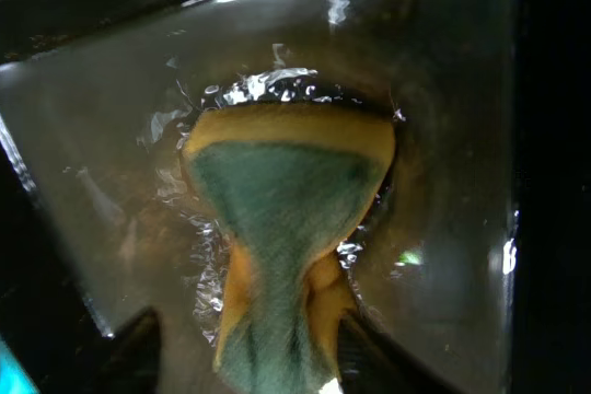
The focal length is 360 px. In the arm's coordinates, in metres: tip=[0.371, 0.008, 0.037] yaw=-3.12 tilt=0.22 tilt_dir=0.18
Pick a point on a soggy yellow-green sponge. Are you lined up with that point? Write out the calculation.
Soggy yellow-green sponge: at (282, 208)
Spot straight below the gripper: (252, 305)
Error right in the image ≈ 0.007 m
Error up in the image ≈ 0.030 m
Image right, in the arm's axes = (cos(yaw), sin(yaw)) = (cos(-3.12), sin(-3.12)) = (-1.000, -0.022)
Image up, in the arm's axes = (-sin(yaw), cos(yaw)) = (0.022, -1.000)
Move = error right · image right + error up · image up = 0.007 · (-1.000, -0.022) + 0.030 · (0.022, -1.000) = (-0.006, -0.030) m
Goal = tip + move = (0.371, 0.008) + (-0.006, -0.030) = (0.365, -0.022) m
Length of the move = √((-0.006)² + (-0.030)²) = 0.031 m
Lined up (within 0.02 m)? 0.031 ≥ 0.02, so no
